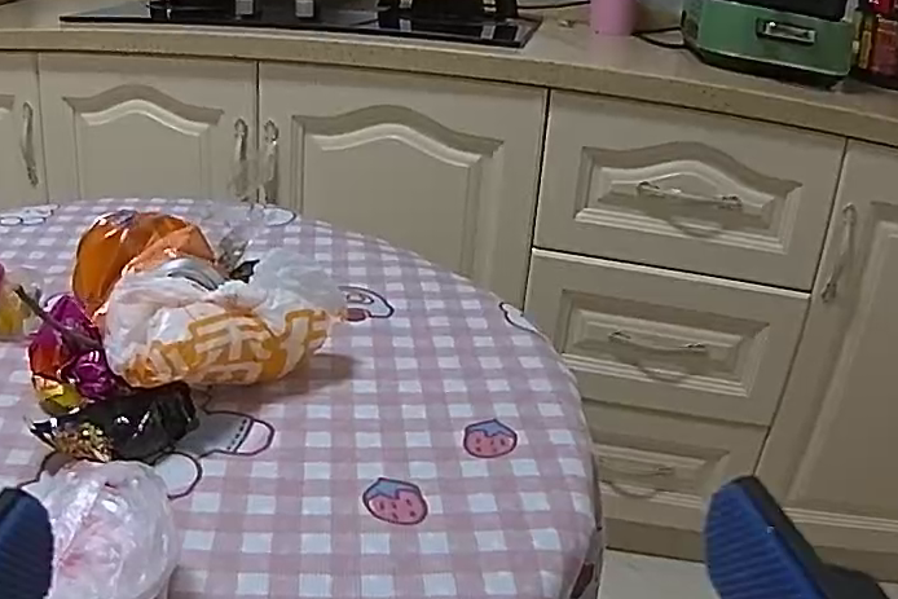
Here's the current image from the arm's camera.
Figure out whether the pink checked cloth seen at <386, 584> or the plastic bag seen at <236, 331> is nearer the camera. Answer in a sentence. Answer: Out of the plastic bag seen at <236, 331> and the pink checked cloth seen at <386, 584>, closest to the camera is the pink checked cloth.
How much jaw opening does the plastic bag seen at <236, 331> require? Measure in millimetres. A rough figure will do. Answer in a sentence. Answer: In reality, the plastic bag seen at <236, 331> is 50 mm wide.
